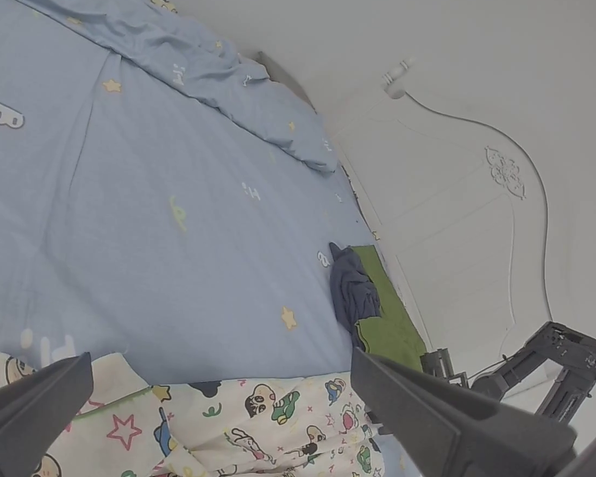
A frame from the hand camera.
From the lens, the surface at (319, 230) is about 70.8 centimetres away.
Between the surface at (292, 279) and the surface at (136, 397), the one that lies farther from the camera is the surface at (292, 279).
Between the surface at (433, 400) and the surface at (138, 263), the nearer to the camera turns out to be the surface at (433, 400).
The straight-line distance between the surface at (138, 263) and the surface at (292, 279) is 28.4 centimetres.
How much farther the surface at (331, 420) is than the surface at (168, 472) from the camera: 19.6 centimetres.
